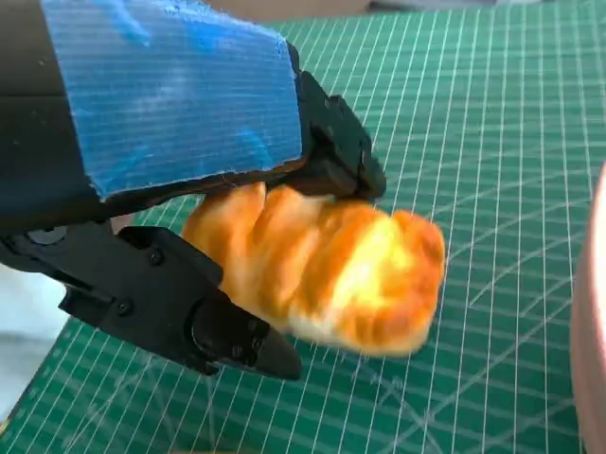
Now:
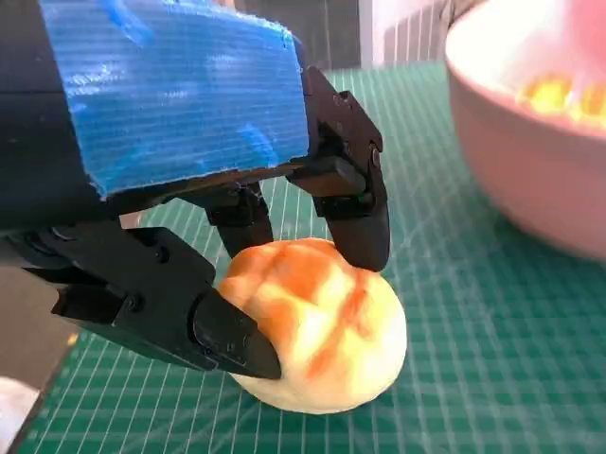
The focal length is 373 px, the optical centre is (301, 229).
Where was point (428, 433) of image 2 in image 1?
out of view
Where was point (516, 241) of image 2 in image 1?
out of view
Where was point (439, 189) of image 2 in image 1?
[520, 316]
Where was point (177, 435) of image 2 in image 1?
out of view
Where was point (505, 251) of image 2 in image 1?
out of view
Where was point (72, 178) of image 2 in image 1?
on the gripper
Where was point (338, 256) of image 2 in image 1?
moved
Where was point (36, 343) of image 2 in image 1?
out of view
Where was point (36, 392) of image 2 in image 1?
out of view
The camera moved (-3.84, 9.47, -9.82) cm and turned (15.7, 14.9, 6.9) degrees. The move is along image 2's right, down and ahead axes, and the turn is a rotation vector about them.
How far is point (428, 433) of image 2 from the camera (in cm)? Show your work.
In image 1: out of view, so can't triangulate
Estimated depth ≈ 14.3 cm
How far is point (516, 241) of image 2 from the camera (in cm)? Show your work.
In image 1: out of view, so can't triangulate
Estimated depth ≈ 20.8 cm
